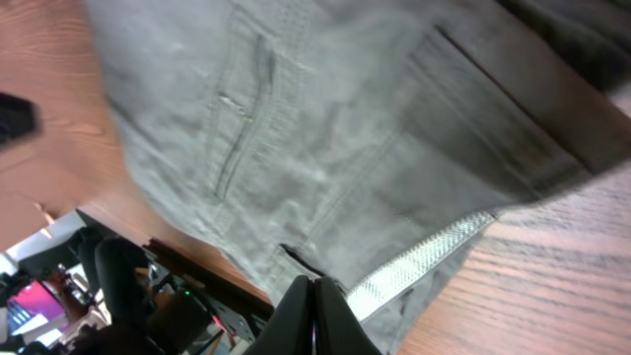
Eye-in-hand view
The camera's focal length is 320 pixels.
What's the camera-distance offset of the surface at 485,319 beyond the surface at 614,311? About 4.6 cm
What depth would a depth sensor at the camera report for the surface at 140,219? About 49.2 cm
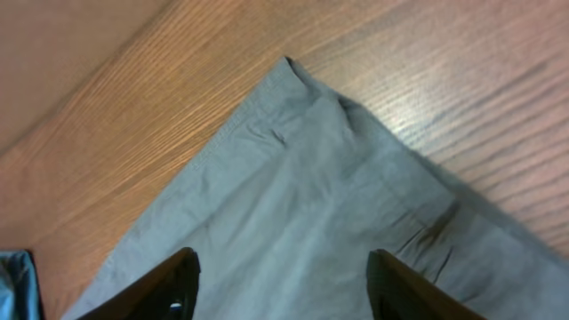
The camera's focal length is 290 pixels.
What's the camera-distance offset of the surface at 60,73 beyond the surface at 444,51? About 14.3 cm
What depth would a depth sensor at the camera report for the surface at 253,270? About 27.5 cm
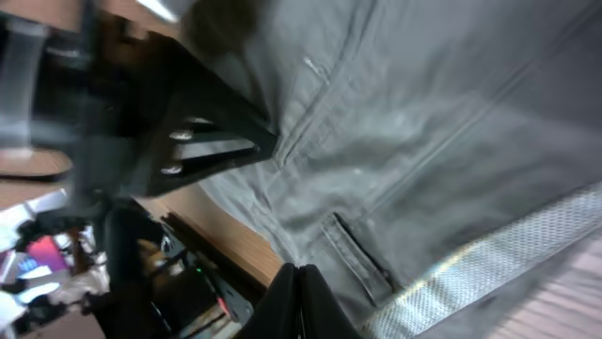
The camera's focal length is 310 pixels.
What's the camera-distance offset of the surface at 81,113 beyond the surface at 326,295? About 5.0 cm
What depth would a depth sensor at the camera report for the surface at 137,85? About 12.1 cm
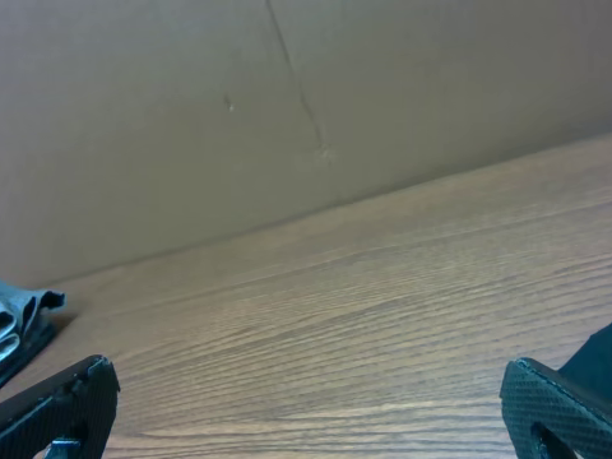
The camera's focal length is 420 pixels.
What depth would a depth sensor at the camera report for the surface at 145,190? About 67.7 cm
